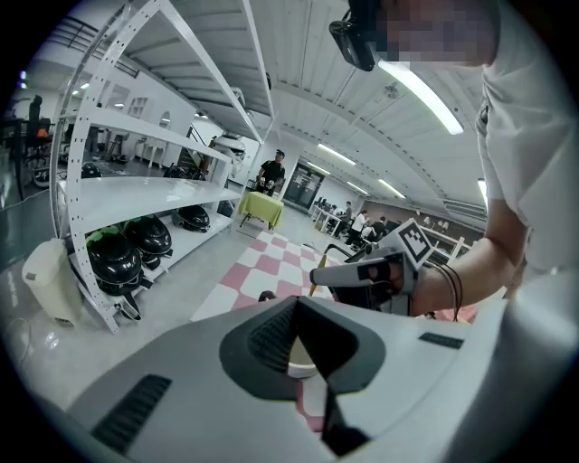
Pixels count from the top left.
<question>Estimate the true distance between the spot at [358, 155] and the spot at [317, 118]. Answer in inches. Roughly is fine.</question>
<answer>69 inches</answer>
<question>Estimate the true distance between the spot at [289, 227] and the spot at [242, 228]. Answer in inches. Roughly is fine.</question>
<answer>62 inches</answer>
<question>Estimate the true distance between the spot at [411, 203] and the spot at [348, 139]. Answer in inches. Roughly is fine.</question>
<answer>139 inches</answer>
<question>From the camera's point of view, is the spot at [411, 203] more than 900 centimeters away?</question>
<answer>no</answer>
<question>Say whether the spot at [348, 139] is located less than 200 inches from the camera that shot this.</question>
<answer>yes</answer>
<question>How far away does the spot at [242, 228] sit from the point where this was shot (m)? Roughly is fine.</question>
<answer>2.41 meters</answer>
